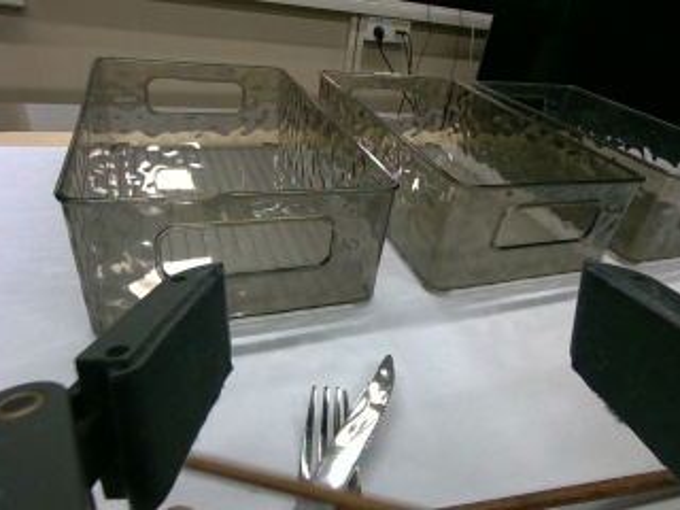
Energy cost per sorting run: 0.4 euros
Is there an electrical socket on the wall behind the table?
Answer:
Yes, with a plug in it.
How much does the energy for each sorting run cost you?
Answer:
The energy for each sorting run costs 0.4 euros.
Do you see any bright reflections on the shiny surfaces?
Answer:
Yes, bright glints and highlights.
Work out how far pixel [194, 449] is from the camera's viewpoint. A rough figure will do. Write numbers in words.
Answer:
One hundred eighty-five millimetres.
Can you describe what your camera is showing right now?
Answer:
Three clear, smoky-tinted bins with handle cut-outs stand in a row on a white surface. In front of them, a metal knife lies across a fork, and thin brown sticks run along the bottom of the view. Two dark gripper fingers reach in from the left and right, and a wall with a power socket is in the background.
